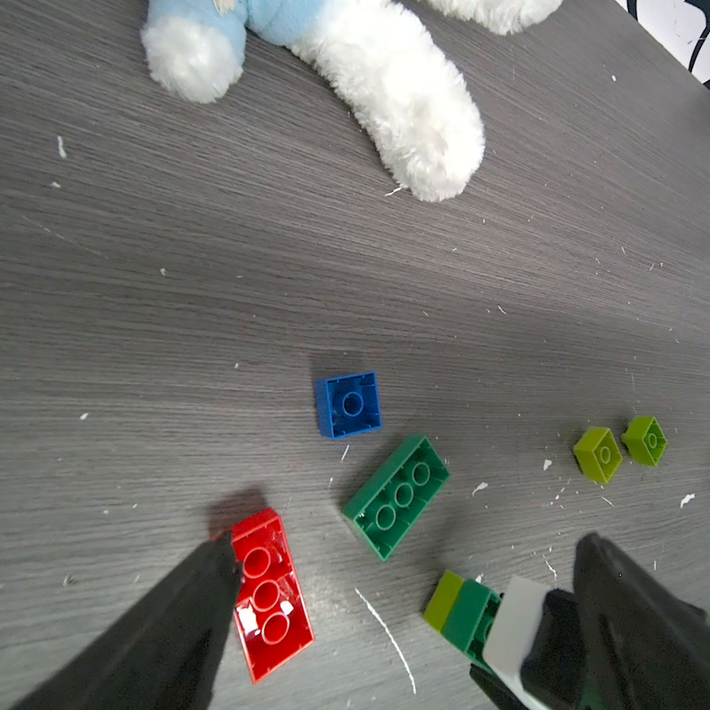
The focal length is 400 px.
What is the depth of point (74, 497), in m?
0.177
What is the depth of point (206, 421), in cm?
20.7
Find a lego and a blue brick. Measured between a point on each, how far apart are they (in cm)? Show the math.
Lego: at (381, 511), depth: about 23.7 cm
Blue brick: at (346, 397), depth: about 22.6 cm
Gap in the image plane: about 6.8 cm
Depth gap = 23.7 - 22.6 = 1.1 cm
Distance = sqrt(gap in the image plane^2 + depth gap^2) = sqrt(6.8^2 + 1.1^2) = 6.9 cm
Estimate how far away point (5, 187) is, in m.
0.177
